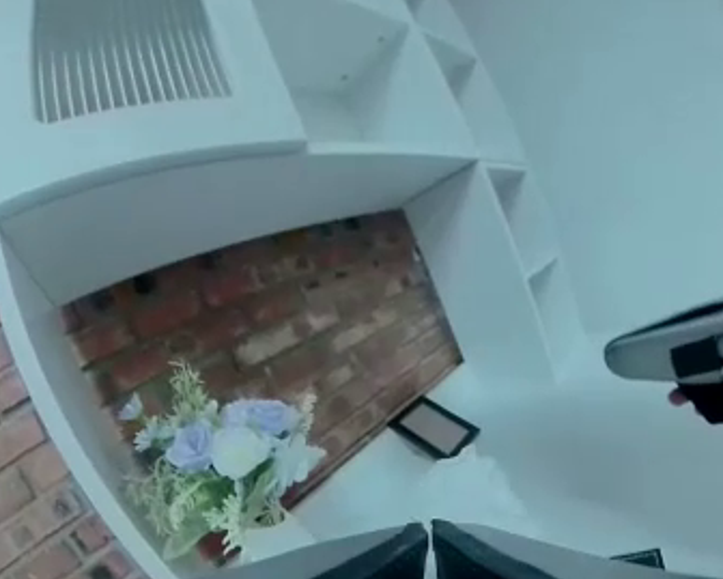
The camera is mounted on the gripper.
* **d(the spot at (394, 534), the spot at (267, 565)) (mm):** 40
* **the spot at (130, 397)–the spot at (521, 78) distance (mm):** 1126
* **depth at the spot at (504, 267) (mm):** 640
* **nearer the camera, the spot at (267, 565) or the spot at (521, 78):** spot at (267, 565)
